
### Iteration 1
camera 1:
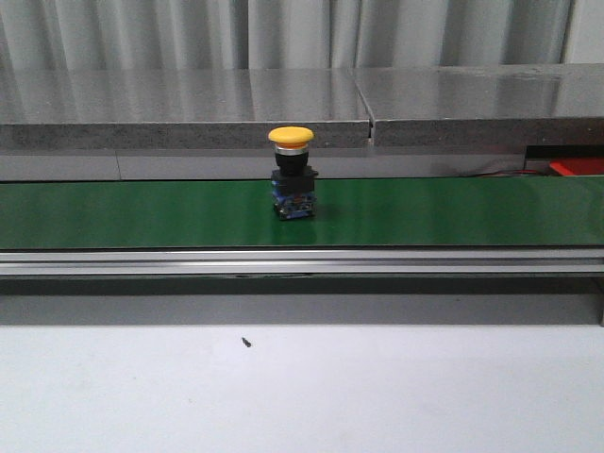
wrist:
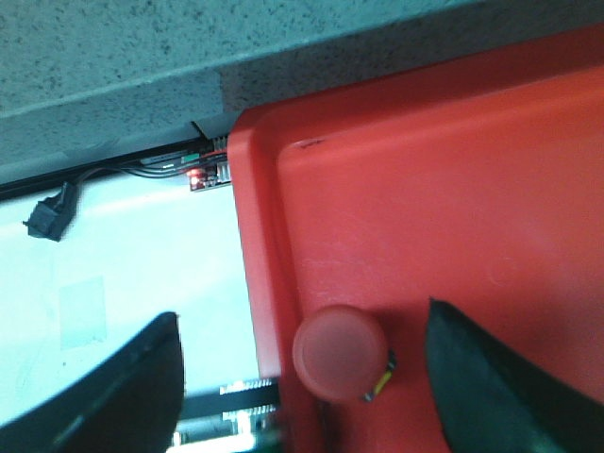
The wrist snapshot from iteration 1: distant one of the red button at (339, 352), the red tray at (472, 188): red tray
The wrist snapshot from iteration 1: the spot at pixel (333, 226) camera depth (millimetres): 278

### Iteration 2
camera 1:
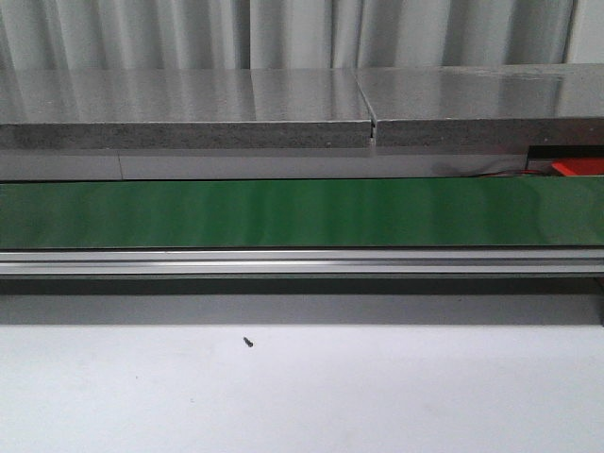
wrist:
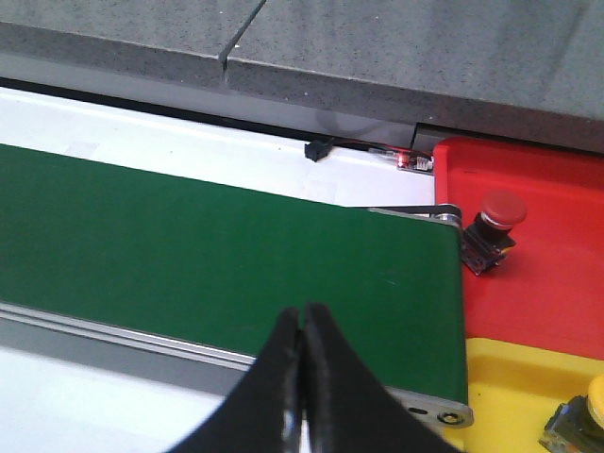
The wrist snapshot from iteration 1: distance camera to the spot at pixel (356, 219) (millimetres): 277

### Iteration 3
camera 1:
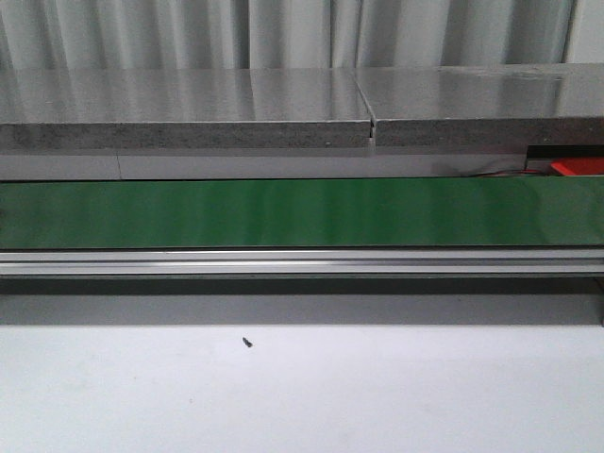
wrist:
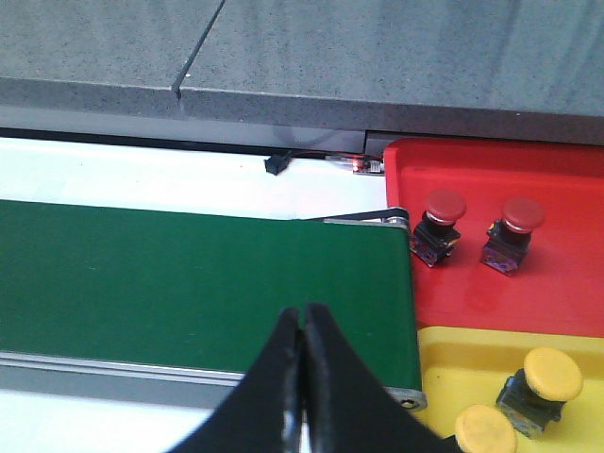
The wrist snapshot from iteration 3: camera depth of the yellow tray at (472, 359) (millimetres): 394
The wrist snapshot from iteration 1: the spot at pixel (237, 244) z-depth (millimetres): 288
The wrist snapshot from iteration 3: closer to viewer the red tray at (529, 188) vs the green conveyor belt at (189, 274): green conveyor belt
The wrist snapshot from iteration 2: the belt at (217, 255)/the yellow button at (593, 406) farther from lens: belt
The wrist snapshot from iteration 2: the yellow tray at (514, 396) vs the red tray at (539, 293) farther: red tray
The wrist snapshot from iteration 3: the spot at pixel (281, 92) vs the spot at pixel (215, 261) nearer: spot at pixel (215, 261)
